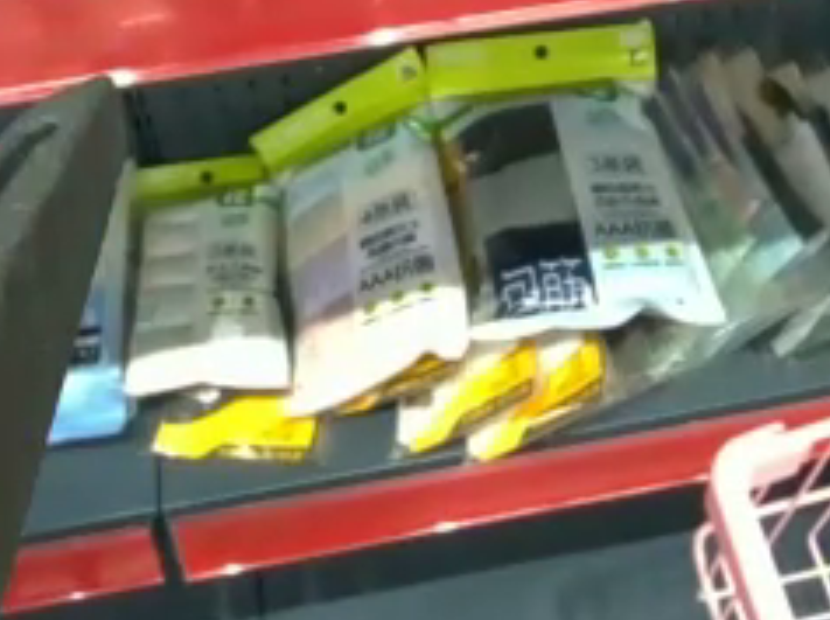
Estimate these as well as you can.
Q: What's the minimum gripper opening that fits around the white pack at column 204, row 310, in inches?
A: 3.2 inches.
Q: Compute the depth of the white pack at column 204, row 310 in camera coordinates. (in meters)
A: 0.679 meters.
